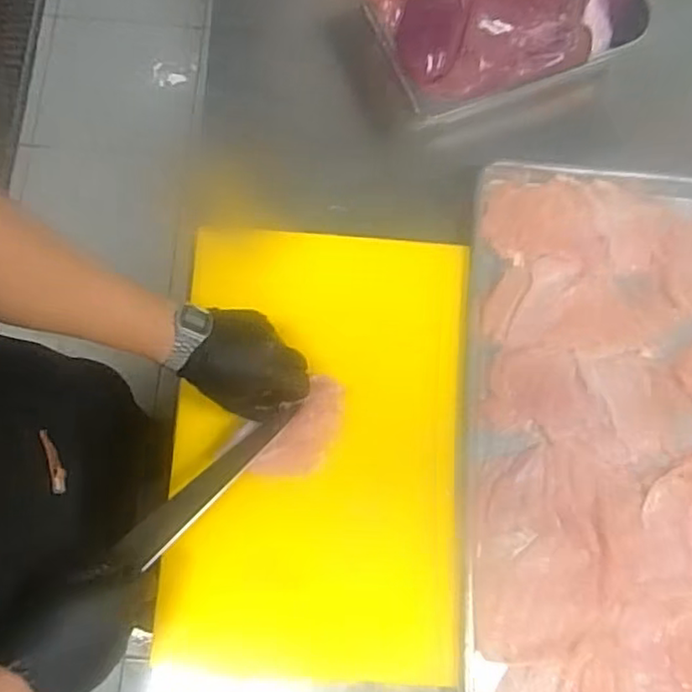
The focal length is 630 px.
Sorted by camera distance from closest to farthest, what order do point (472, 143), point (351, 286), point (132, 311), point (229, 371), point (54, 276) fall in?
point (54, 276)
point (132, 311)
point (229, 371)
point (351, 286)
point (472, 143)

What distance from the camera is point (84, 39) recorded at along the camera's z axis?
1705mm

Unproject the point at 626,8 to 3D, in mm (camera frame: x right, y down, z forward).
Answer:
(328, -396, 815)

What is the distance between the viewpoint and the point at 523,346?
0.711 m

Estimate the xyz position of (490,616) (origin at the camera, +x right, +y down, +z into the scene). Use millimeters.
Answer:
(139, 270, 617)

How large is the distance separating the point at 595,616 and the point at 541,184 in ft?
1.548

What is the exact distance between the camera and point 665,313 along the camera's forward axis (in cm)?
74.3

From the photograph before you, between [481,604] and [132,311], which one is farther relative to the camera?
[481,604]

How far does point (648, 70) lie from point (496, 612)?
688mm

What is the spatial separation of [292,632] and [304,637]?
0.49 inches

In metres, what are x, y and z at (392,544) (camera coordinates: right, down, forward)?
(0.043, 0.197, 0.607)

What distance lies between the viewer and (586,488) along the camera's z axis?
0.661m

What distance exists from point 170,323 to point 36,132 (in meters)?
1.407

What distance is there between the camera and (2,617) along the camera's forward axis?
1.423 ft

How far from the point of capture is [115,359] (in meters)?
1.005

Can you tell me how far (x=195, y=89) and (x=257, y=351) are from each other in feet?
4.638

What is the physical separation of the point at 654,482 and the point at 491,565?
0.621 ft

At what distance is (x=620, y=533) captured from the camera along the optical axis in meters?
0.646

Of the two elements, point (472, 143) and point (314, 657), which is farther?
point (472, 143)

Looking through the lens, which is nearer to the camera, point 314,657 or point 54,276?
point 54,276

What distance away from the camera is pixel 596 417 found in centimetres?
69.1

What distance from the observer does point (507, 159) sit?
0.769 metres

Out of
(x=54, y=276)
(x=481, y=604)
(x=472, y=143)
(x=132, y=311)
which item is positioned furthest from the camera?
(x=472, y=143)
